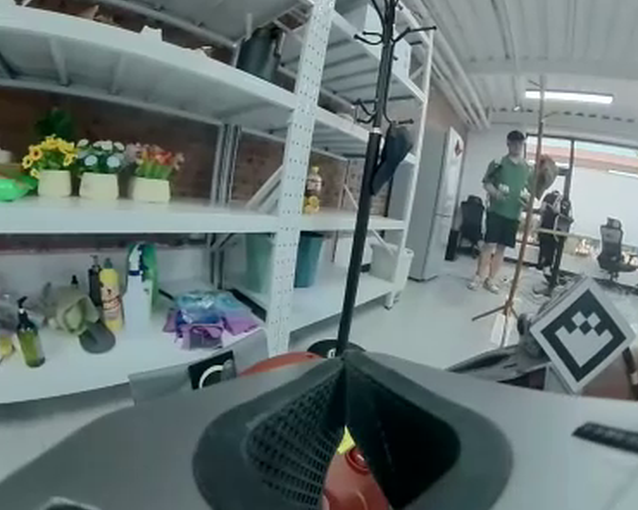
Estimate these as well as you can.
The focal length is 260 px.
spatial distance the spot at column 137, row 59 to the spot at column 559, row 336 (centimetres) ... 99.3
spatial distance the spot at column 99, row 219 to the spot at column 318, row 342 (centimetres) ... 102.3
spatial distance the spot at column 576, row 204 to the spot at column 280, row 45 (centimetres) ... 570.6
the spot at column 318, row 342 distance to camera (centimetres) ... 125.1
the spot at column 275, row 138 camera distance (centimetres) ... 146.5
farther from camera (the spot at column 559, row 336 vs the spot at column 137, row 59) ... spot at column 137, row 59
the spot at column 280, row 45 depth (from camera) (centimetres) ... 73.6
